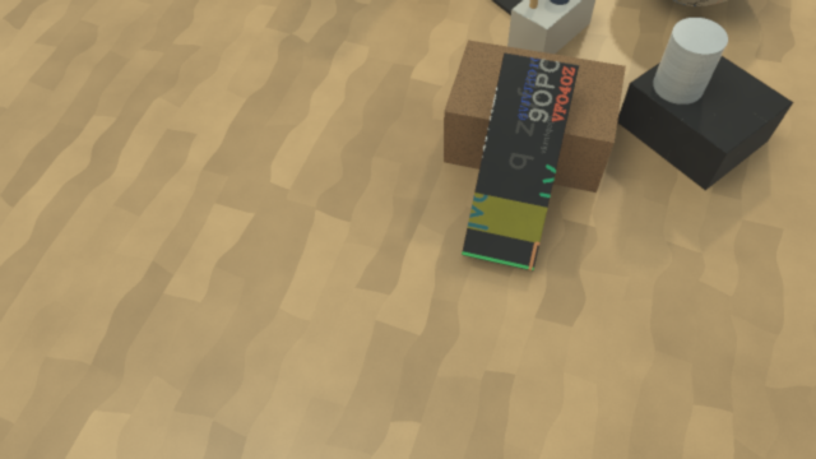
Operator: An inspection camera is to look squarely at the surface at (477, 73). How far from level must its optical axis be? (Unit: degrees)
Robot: 90
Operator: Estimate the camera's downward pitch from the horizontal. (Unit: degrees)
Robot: 58
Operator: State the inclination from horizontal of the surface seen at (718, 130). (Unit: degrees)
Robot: 0
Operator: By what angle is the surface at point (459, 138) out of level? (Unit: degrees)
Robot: 90
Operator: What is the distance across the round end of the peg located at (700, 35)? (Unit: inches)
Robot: 1.2
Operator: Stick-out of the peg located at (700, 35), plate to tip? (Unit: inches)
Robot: 1.6
